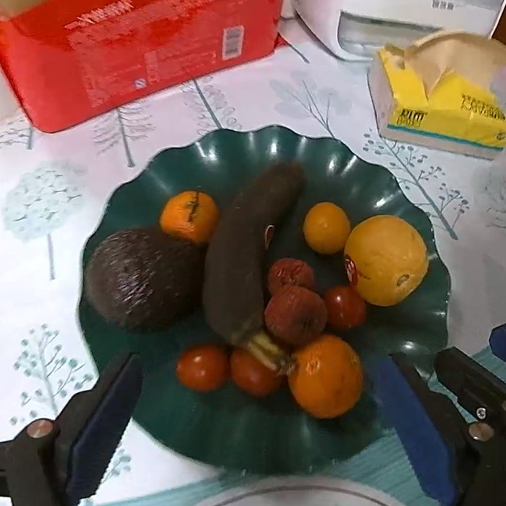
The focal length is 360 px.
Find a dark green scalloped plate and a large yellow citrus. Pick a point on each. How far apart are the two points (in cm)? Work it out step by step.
Dark green scalloped plate: pixel (199, 427), depth ≈ 18.2 cm
Large yellow citrus: pixel (386, 259), depth ≈ 19.6 cm
Difference in the image plane ≈ 14.1 cm
Depth difference = 19.6 - 18.2 = 1.4 cm
Total distance = √(difference in the image plane² + depth difference²) = √(14.1² + 1.4²) = 14.2 cm
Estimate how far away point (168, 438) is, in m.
0.170
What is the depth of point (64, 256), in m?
0.241
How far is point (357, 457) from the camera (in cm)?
19.0
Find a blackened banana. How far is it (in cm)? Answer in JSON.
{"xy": [240, 264], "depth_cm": 19.8}
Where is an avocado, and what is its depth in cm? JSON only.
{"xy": [139, 278], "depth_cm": 17.9}
